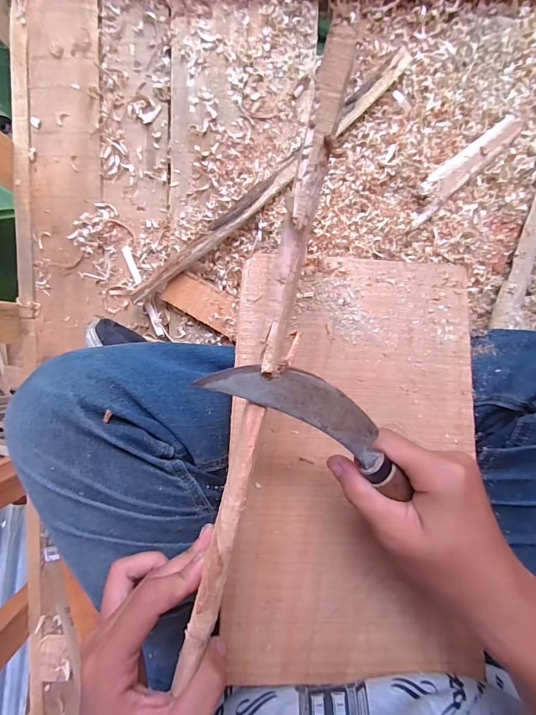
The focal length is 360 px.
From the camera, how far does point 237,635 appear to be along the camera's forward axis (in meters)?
0.257

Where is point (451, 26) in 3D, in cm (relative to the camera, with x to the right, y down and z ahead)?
(22.1, -39.9, 42.8)

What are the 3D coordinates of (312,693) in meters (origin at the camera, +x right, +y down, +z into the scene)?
(0.031, 0.233, 0.246)

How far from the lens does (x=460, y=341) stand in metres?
0.307

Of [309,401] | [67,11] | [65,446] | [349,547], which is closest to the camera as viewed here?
[309,401]

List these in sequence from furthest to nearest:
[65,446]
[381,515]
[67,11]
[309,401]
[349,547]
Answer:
[67,11], [349,547], [65,446], [381,515], [309,401]

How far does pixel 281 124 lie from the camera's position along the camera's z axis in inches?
17.37

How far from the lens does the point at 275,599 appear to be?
0.264 m

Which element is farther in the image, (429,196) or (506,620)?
(429,196)

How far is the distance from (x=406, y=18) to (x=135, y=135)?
14.10 inches

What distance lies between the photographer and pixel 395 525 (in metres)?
0.200

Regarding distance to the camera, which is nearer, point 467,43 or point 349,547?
point 349,547

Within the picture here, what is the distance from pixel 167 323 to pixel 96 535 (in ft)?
0.868

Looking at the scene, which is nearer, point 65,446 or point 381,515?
point 381,515

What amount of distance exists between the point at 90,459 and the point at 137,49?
481mm

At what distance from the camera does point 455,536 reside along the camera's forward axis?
189 mm

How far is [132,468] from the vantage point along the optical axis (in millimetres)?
255

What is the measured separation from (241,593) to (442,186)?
1.565 ft

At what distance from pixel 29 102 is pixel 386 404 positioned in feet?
1.768

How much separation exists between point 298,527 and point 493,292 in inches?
15.02

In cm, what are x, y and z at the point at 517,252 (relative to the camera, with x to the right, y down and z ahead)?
(30.6, -12.9, 43.6)

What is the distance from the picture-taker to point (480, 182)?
1.432 ft

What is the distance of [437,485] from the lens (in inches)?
7.57
